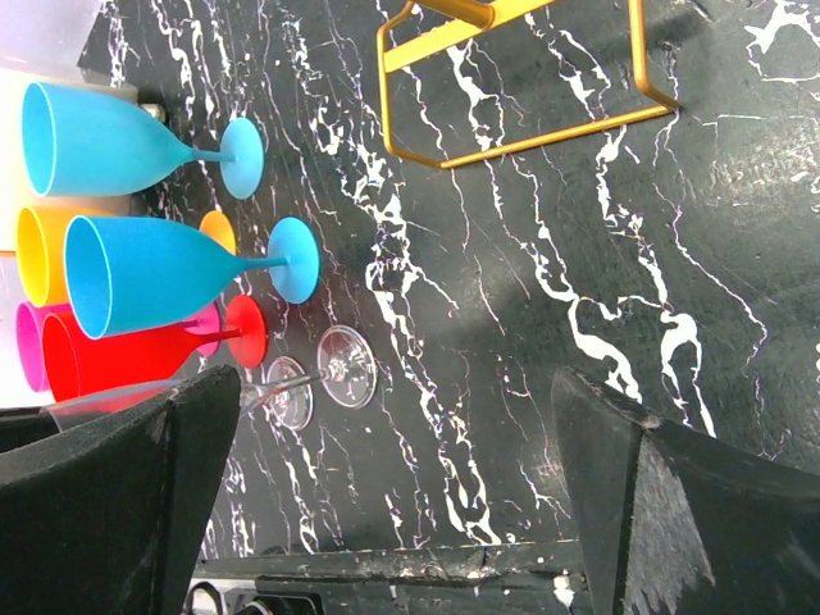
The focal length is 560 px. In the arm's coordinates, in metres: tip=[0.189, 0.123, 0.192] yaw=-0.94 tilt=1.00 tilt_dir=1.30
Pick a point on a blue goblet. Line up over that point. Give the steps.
Blue goblet: pixel (103, 150)
Spot straight below the gripper: (654, 307)
Gap right in the image: about -0.346 m
Gap up in the image: about 0.098 m
Image right, in the arm's axes = (cos(yaw), sin(yaw)) = (cos(-0.94), sin(-0.94)) = (0.590, -0.808)
Image up, in the arm's axes = (-sin(yaw), cos(yaw)) = (0.808, 0.590)
Move = gap right * image right + gap up * image up = -0.346 * (0.590, -0.808) + 0.098 * (0.808, 0.590) = (-0.125, 0.337) m
Target = tip + move = (0.189, 0.123) + (-0.125, 0.337) = (0.064, 0.460) m
Length of the move = sqrt((-0.125)^2 + 0.337^2) = 0.359 m
Lined up to begin with (within 0.02 m)? 0.359 >= 0.02, so no
